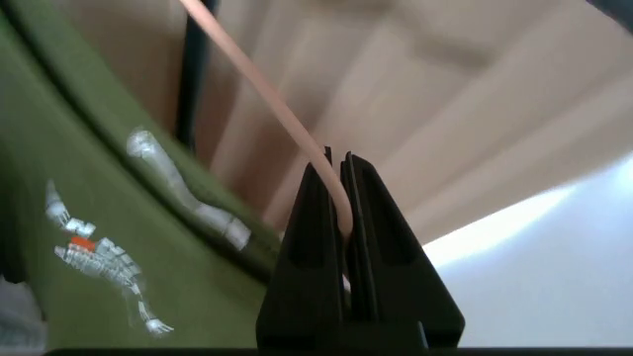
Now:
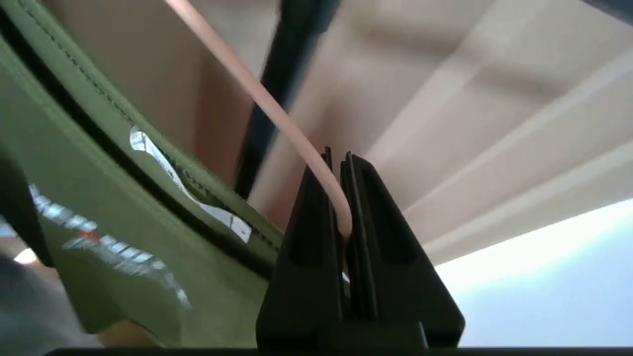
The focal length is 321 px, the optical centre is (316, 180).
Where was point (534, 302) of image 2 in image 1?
[482, 283]
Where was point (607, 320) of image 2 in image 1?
[542, 296]
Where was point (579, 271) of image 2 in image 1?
[521, 252]
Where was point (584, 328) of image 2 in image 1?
[522, 305]
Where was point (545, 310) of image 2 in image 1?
[491, 290]
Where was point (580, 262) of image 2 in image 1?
[522, 244]
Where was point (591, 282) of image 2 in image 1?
[531, 261]
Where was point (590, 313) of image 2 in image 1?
[529, 290]
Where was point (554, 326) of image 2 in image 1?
[498, 305]
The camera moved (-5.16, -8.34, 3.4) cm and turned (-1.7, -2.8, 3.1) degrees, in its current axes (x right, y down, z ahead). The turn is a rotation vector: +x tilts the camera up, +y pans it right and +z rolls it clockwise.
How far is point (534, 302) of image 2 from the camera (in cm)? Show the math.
Match in image 1: (482, 283)
Lens distortion: small
Without the rotation = (482, 283) rotated by (1.7, 2.8, -3.1) degrees = (506, 266)
Disparity in y = 266 - 302 = -36 px
Pixels from centre = 266 - 180 = 86 px
Depth = (focal length · move down - pixels from centre · move ahead) / disparity = (321 · (-8.34) - 86 · 3.4) / (-36) = (-2677.14 - 292.4) / (-36) = -2969.54 / (-36) = 82.5 cm
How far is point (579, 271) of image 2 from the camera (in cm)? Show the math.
Match in image 1: (521, 252)
Lens distortion: small
Without the rotation = (521, 252) rotated by (1.7, 2.8, -3.1) degrees = (546, 232)
Disparity in y = 232 - 271 = -39 px
Pixels from centre = 232 - 180 = 52 px
Depth = (focal length · move down - pixels from centre · move ahead) / disparity = (321 · (-8.34) - 52 · 3.4) / (-39) = (-2677.14 - 176.8) / (-39) = -2853.94 / (-39) = 73.2 cm
